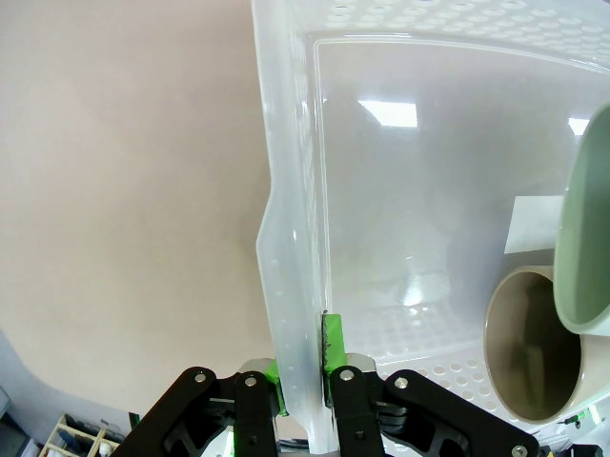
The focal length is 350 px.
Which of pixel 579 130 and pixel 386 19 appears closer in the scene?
pixel 386 19

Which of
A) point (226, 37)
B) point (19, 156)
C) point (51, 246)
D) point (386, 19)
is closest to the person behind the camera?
point (386, 19)

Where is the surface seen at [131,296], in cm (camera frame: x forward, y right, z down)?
(23.6, -13.1, 4.8)

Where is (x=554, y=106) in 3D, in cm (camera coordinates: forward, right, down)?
(15.2, 14.3, -7.3)

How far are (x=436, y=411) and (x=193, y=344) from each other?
21.6cm

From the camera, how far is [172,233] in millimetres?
207

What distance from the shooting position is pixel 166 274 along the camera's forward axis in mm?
222

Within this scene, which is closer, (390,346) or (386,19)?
(386,19)

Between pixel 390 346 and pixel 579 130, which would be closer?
pixel 579 130

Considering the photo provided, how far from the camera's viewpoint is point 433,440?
8.2 cm

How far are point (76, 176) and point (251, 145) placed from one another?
124mm

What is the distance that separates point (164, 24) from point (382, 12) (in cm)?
11.0

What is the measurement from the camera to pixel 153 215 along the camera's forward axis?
20.2 cm

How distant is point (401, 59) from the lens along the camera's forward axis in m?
0.15

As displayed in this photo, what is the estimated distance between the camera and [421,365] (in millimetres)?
235

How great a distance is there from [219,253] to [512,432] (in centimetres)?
18.3

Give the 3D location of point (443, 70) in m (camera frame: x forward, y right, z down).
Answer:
(0.148, 0.068, -0.080)

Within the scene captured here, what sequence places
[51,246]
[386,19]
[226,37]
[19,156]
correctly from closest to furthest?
1. [386,19]
2. [226,37]
3. [19,156]
4. [51,246]

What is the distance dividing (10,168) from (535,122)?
357 millimetres

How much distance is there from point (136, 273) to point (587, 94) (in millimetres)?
322

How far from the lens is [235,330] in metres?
0.24

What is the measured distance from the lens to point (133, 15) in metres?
0.14

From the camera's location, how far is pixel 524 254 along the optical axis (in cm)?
19.6
